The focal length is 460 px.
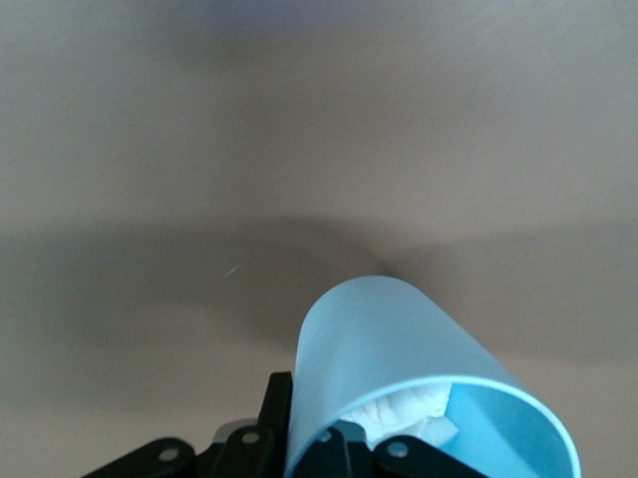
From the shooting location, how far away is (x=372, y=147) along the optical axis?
0.186 meters

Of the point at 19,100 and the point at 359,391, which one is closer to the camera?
the point at 359,391

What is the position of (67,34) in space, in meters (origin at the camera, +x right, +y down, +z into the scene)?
(-0.097, -0.079, 0.177)

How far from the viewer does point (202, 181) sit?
20.2 cm

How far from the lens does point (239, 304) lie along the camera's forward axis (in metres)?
0.234

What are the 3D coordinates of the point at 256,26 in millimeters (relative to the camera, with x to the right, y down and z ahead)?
(-23, -78, 169)

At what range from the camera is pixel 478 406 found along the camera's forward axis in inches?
6.54

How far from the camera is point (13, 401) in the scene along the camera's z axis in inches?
11.56

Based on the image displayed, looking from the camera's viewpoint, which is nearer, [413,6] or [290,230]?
[413,6]

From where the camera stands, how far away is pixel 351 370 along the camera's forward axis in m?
0.119

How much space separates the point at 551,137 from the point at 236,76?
124 mm

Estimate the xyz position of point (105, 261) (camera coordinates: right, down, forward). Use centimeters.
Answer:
(-10.5, 1.1, 23.0)

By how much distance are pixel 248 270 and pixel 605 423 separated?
0.208 m

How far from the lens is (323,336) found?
155mm

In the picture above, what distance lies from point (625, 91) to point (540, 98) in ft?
0.098

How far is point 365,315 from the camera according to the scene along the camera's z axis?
15.3cm

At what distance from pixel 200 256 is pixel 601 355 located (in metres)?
0.202

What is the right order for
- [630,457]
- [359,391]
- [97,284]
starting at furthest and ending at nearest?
[630,457] > [97,284] > [359,391]

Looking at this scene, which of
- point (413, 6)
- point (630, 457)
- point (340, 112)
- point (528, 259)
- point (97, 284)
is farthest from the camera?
point (630, 457)

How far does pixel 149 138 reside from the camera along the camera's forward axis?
0.195 metres

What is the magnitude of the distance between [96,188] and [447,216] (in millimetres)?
157

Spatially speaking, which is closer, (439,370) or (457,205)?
(439,370)

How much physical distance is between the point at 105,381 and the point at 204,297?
0.095m
